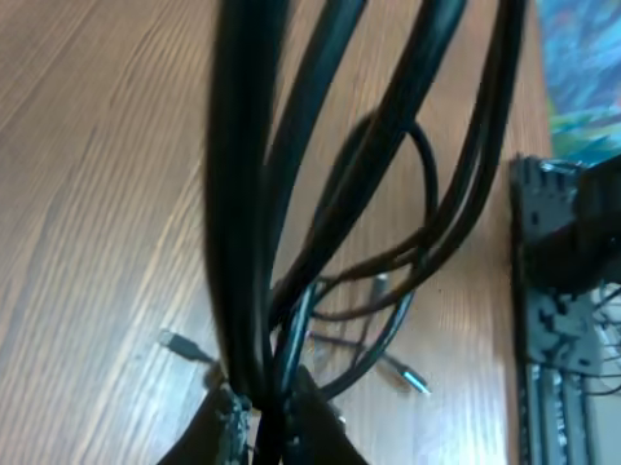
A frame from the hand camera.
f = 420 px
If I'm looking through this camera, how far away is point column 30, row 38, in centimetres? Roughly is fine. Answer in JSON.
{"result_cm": 50}
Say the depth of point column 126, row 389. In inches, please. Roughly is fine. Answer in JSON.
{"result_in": 14}
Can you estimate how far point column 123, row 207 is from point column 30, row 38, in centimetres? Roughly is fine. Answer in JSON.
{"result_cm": 29}
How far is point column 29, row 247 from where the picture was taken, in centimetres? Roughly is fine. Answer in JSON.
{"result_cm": 39}
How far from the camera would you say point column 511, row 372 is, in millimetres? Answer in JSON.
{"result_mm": 421}
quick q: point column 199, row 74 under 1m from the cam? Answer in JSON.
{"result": true}
